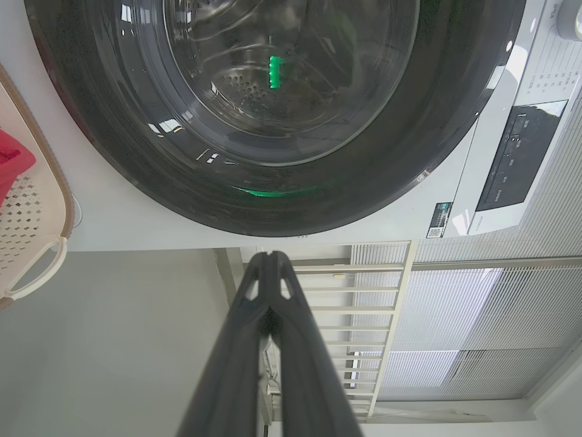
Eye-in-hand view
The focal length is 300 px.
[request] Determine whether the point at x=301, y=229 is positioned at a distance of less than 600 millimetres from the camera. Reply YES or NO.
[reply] YES
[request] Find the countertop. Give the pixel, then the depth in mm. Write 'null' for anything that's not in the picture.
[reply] null
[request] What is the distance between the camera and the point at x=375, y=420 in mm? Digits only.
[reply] 2388
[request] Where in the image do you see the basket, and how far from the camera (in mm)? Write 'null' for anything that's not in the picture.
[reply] x=33, y=182, 420 millimetres
